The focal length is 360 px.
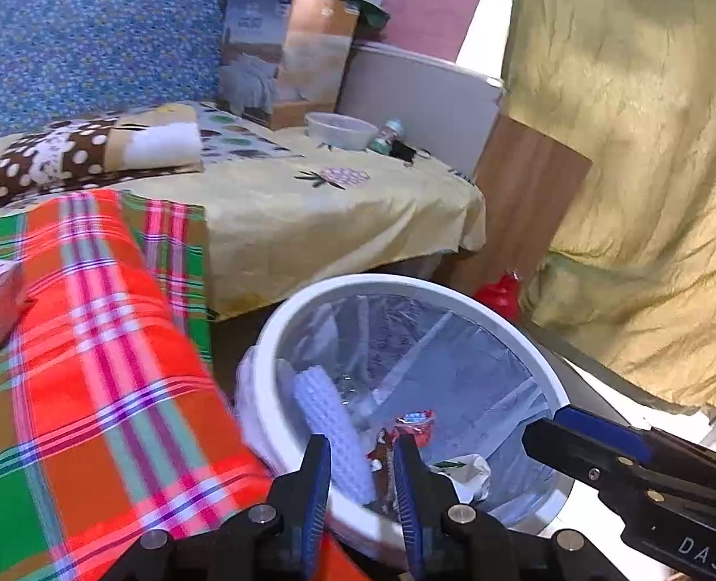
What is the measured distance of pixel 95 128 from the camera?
524mm

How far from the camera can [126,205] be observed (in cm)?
40.3

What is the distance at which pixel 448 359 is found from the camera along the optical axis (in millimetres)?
343

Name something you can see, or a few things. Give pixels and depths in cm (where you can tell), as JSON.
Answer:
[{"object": "white foam roll", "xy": [332, 433]}, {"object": "red plaid blanket", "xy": [77, 386], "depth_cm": 15.0}, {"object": "red-lidded jelly cup", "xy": [414, 421], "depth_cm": 34.1}, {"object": "yellow curtain", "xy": [663, 175]}, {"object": "yellow sheet", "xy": [311, 205], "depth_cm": 63.8}, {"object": "white round trash bin", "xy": [516, 328]}]

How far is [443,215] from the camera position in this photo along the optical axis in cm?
87.1

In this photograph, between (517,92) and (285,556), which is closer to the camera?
(285,556)

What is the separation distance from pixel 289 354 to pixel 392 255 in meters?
0.60

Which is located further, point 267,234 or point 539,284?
point 539,284

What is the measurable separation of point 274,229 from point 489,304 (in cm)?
66.5

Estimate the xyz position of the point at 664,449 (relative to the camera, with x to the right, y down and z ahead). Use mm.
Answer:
(159, 73, 122)

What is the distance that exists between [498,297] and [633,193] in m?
0.51

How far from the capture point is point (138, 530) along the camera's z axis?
0.11 meters

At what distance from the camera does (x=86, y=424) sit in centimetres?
13.7

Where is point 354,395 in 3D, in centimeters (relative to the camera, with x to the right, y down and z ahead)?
(-0.4, 11.0, 37.0)

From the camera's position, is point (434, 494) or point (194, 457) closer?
point (434, 494)

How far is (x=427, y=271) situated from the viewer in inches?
43.03

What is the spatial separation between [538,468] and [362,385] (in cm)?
20.0

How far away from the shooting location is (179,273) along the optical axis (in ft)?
1.33
